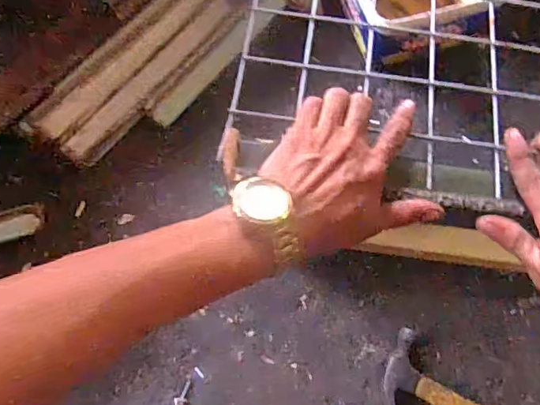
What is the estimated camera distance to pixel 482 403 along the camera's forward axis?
55.6 cm

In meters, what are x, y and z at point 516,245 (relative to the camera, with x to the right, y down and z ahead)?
(0.195, 0.033, 0.372)

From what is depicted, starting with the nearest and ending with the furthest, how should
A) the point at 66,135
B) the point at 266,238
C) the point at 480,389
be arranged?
1. the point at 266,238
2. the point at 480,389
3. the point at 66,135

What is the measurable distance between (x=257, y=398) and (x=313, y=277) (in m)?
0.150

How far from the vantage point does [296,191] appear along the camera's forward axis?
357mm

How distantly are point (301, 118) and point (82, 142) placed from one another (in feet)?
1.161

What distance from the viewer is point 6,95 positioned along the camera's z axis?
1.954 ft

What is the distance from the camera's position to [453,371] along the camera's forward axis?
1.869 ft

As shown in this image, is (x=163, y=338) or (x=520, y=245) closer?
(x=520, y=245)

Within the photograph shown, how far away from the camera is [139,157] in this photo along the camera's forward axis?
65.2cm

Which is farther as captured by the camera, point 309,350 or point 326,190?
point 309,350

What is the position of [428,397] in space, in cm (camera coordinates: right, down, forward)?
(18.1, 22.0, 55.5)

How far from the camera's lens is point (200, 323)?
1.969 ft

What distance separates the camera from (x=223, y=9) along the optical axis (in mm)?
657

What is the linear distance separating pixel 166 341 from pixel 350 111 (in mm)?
365

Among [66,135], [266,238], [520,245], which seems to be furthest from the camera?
[66,135]

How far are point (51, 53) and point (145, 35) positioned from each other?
4.54 inches

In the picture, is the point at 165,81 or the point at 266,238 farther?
the point at 165,81

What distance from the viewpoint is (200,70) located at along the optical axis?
66.0cm

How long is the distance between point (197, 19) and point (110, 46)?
118mm

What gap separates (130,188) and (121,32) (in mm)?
205

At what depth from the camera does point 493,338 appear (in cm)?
57.8

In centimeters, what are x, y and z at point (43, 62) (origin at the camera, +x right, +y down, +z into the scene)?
(-27.3, -17.2, 61.5)
